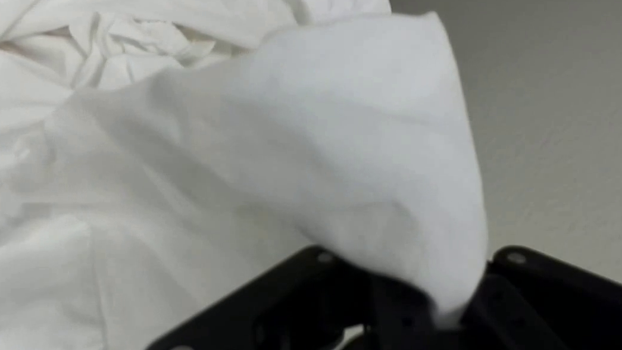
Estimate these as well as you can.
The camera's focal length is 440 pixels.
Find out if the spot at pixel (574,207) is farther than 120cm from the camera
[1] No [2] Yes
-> [1]
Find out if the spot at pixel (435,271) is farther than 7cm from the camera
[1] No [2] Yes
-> [2]
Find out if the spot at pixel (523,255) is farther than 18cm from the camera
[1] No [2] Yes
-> [1]
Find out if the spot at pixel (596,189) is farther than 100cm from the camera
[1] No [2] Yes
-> [1]
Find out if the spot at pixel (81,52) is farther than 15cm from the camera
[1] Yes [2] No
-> [1]
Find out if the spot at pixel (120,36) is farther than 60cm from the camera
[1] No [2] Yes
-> [1]
